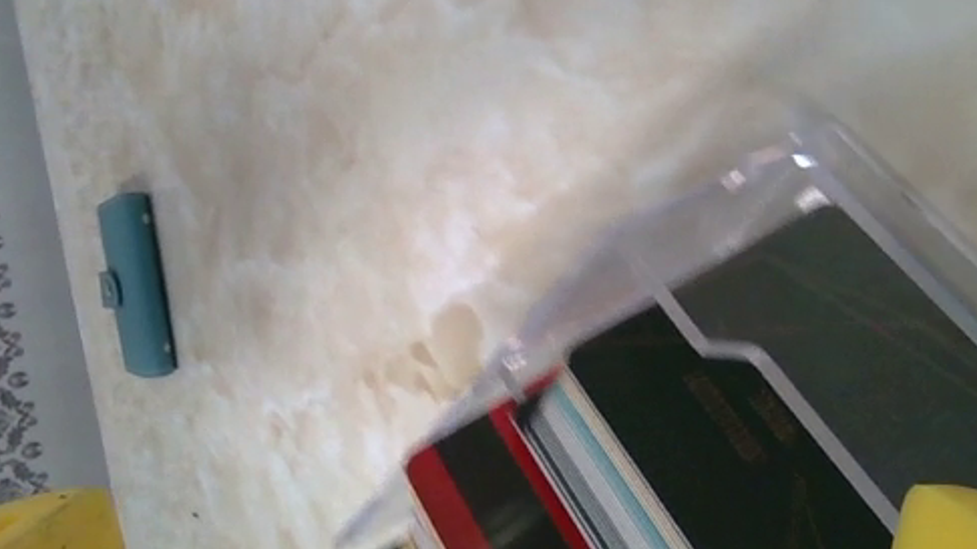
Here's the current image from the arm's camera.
> To bring the credit cards over to the small teal-blue case seen at (137, 278), does the robot need to move it down or up in the image?
up
> Tell me: which way should the gripper move sideways to avoid the small teal-blue case seen at (137, 278), left or right?
right
> In comparison to the small teal-blue case seen at (137, 278), how is the credit cards placed relative to the camera: farther or closer?
closer
> Relative to the small teal-blue case seen at (137, 278), which way is the credit cards in the photo: right or left?
right
